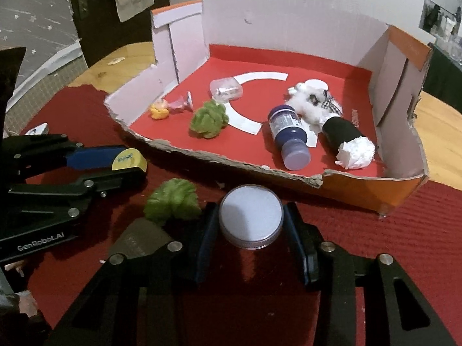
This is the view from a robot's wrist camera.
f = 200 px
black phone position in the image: no black phone visible
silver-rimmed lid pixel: (251, 216)
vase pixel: can't see any vase
